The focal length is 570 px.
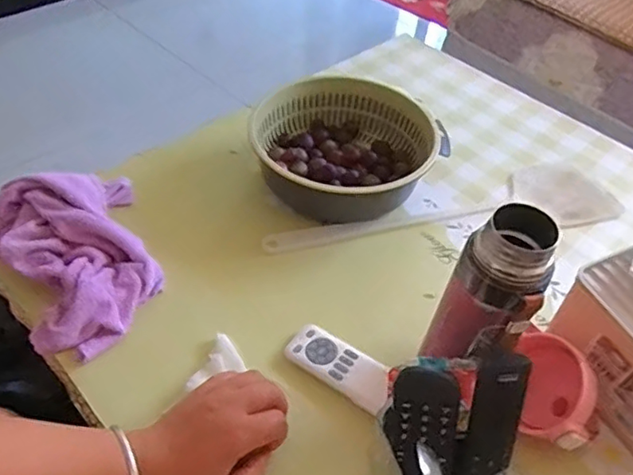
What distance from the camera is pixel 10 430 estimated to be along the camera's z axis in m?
0.38

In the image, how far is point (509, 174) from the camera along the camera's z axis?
0.77 metres

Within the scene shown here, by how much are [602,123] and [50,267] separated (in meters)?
1.14

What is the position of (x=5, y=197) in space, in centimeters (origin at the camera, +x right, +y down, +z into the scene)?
(-32.9, -4.3, 58.9)

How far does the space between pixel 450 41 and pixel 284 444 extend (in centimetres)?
123.5

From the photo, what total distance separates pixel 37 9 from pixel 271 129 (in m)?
1.57

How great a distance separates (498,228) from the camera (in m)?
0.40

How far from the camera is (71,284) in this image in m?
0.55

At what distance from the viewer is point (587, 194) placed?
756mm

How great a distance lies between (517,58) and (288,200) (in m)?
0.90

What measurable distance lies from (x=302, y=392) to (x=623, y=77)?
1.02m

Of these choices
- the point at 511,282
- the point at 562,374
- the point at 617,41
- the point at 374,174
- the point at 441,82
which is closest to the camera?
the point at 511,282

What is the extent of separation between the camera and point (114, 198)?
0.67 metres

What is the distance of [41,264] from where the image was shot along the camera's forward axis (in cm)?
55.5

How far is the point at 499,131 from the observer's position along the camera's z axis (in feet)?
2.74

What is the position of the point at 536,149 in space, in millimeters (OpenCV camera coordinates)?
(306, -123, 808)

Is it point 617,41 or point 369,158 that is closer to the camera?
point 369,158

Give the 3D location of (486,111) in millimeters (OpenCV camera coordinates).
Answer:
(255, -188, 865)

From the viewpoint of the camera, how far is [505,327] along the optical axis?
424mm

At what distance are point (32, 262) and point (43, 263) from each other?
0.038ft

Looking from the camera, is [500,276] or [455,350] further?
[455,350]

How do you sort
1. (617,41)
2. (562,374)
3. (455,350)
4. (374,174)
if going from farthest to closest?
(617,41)
(374,174)
(562,374)
(455,350)

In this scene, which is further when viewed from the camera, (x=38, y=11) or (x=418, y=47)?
(x=38, y=11)
